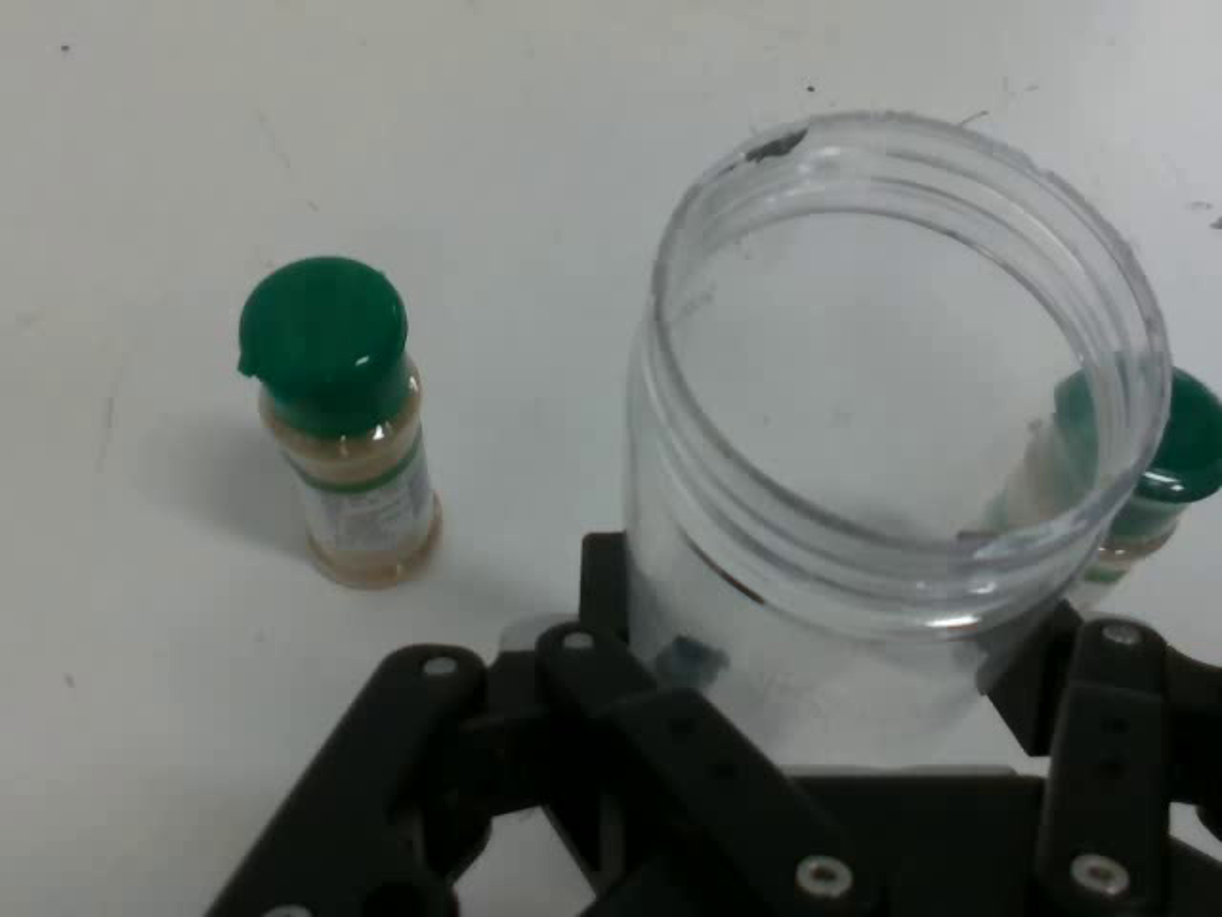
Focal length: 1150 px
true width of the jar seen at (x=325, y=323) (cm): 3
